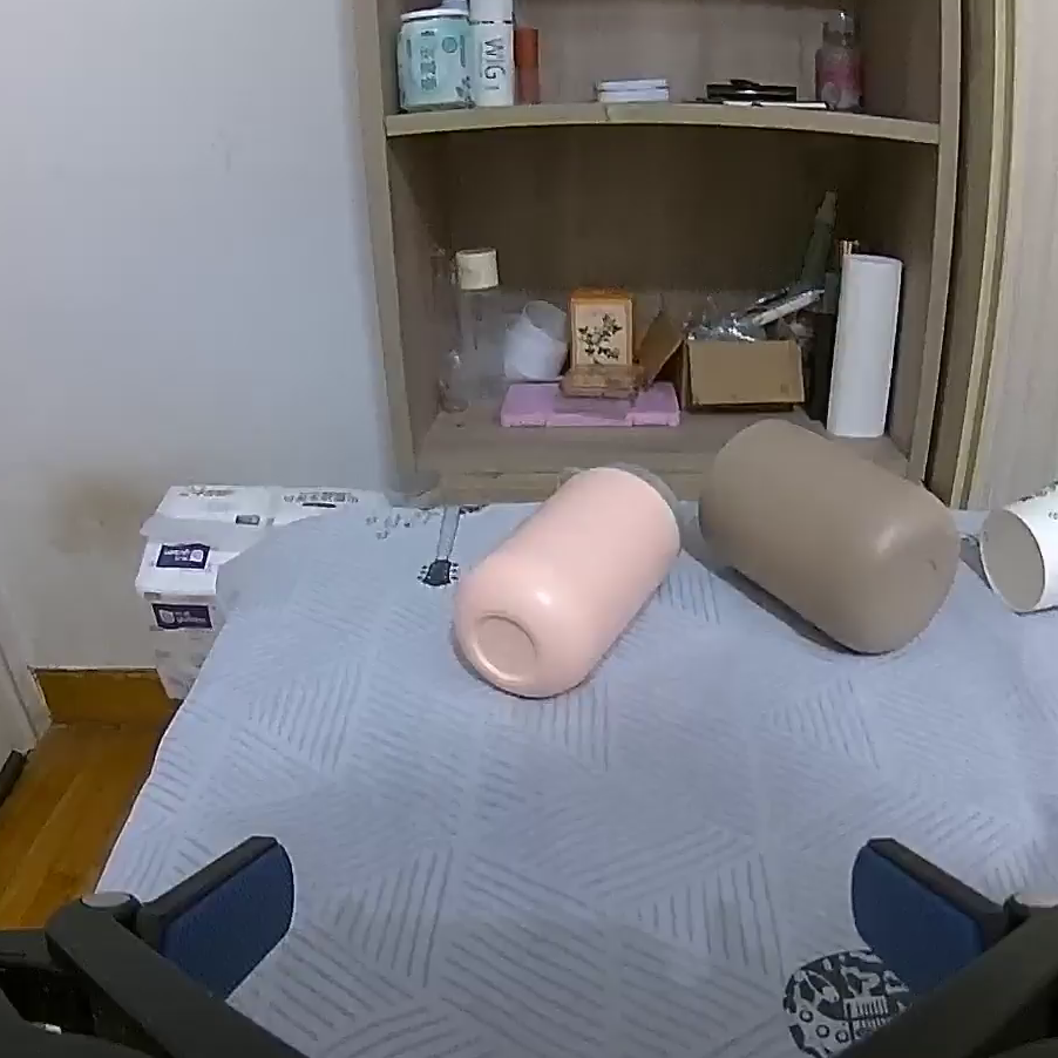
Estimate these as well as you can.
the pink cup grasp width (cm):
5.7
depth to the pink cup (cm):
31.9
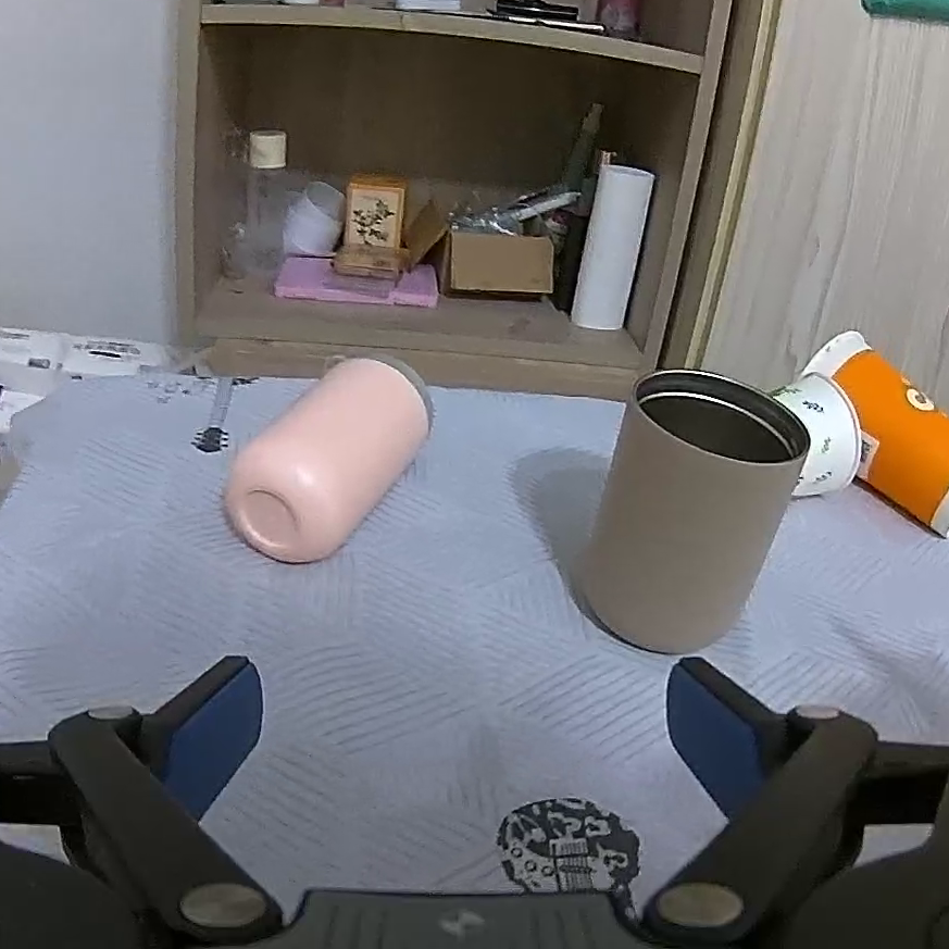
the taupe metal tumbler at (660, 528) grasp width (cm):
7.1
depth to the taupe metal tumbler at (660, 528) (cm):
30.6
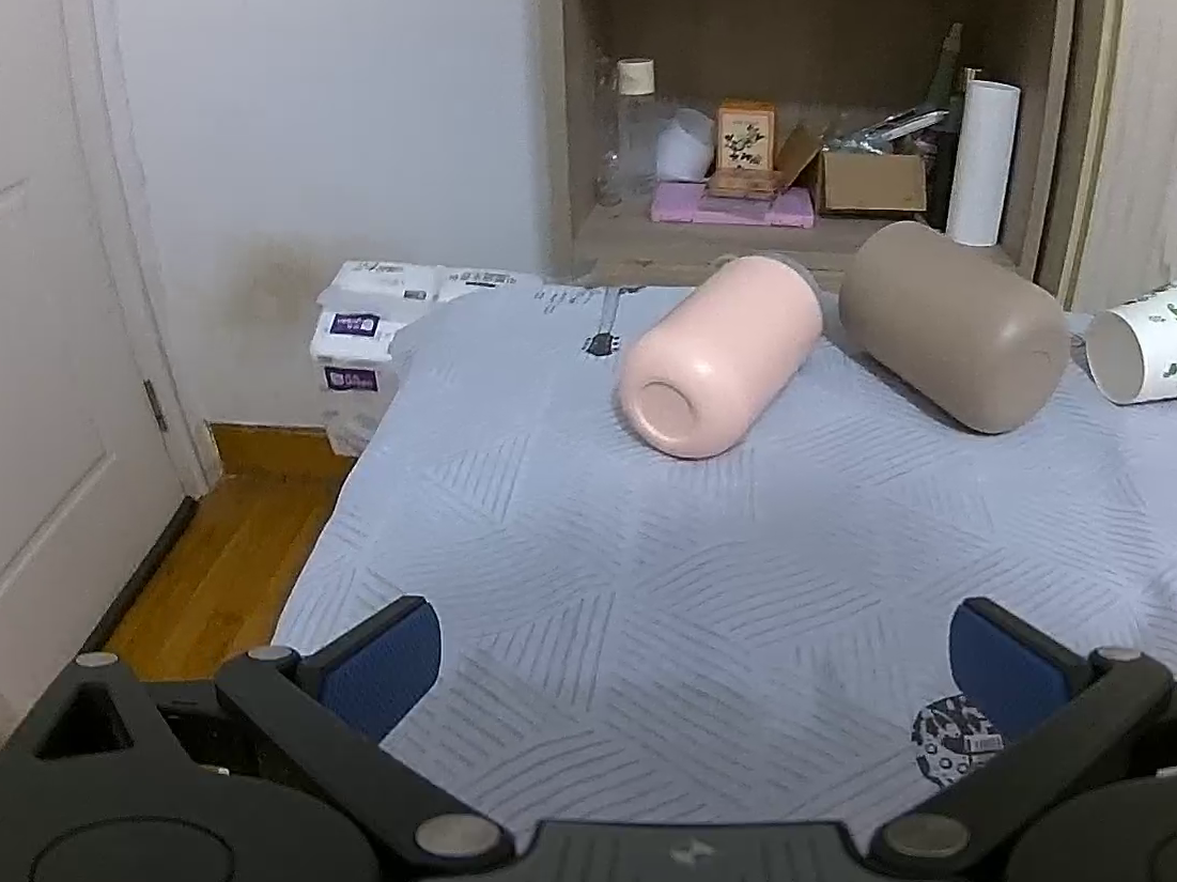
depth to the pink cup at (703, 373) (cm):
32.2
